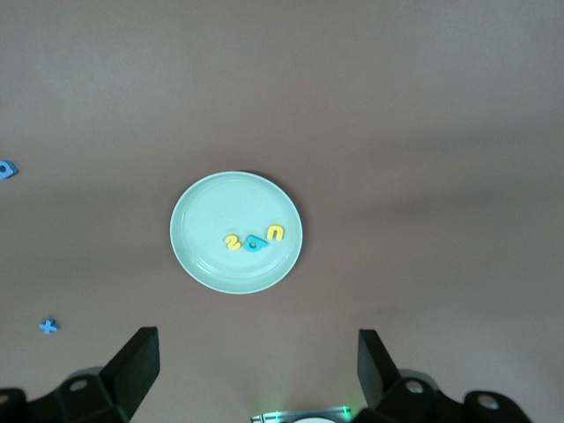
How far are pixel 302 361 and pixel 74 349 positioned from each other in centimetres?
41.9

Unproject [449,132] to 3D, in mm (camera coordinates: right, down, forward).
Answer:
(236, -115, 483)

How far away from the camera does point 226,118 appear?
1.573ft

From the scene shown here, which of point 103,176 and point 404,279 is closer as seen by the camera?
point 103,176

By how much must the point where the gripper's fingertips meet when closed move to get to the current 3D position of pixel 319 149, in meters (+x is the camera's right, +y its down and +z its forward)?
(0.062, -0.152, 0.329)

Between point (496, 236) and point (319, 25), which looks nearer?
point (319, 25)

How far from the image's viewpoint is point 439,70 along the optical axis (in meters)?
0.456

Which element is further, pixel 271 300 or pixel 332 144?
pixel 271 300

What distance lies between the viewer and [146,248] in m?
0.549

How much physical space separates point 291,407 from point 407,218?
0.434 metres

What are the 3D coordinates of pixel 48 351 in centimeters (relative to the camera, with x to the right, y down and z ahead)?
(-43.2, 25.4, 62.1)

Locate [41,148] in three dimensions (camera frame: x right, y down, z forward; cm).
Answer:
(-35.6, -9.5, 49.6)

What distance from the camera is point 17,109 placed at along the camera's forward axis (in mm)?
478

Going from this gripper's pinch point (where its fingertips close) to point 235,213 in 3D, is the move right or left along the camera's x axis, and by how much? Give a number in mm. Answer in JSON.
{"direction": "left", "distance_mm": 63}

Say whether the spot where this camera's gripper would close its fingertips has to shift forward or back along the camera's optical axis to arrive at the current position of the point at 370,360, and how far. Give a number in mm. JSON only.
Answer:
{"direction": "back", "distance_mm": 38}

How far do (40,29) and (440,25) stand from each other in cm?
52.1

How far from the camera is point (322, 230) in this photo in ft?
1.759

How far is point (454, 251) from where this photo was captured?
0.546 metres

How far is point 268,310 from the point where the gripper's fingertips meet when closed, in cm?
43.8

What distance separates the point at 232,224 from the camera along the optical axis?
53.0cm

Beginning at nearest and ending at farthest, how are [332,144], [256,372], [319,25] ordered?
[319,25] < [332,144] < [256,372]

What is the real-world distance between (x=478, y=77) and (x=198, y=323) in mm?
578

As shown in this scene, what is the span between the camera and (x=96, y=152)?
1.630 ft

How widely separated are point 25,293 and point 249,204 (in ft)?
1.389

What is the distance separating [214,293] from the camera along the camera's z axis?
577 millimetres

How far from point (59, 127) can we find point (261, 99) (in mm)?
294

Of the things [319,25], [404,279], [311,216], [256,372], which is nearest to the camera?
[319,25]
